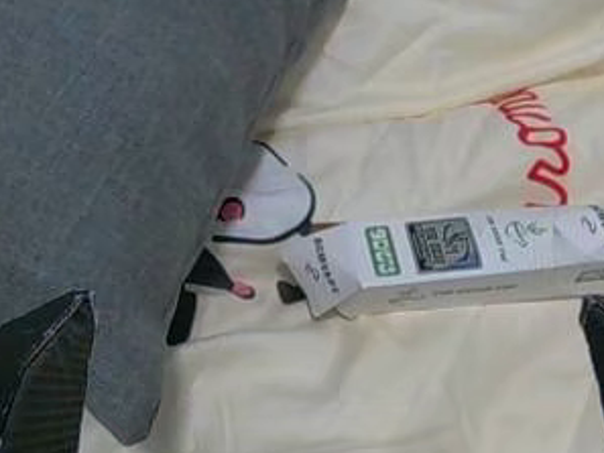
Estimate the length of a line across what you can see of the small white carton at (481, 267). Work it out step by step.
Actual size ≈ 3.7 cm
Opposite edges: (477, 211), (485, 304)
Size in the image = √((485 - 477)² + (304 - 211)²) = 93 px
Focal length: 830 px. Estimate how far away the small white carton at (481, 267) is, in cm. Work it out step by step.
Distance from the camera = focal length × actual size / size in the image = 830 × 3.7 / 93 = 33.0 cm
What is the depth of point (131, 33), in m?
0.262
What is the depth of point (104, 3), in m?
0.263
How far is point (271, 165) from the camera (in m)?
0.358
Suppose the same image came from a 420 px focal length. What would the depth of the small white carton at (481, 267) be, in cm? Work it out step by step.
Distance from the camera = focal length × actual size / size in the image = 420 × 3.7 / 93 = 16.7 cm
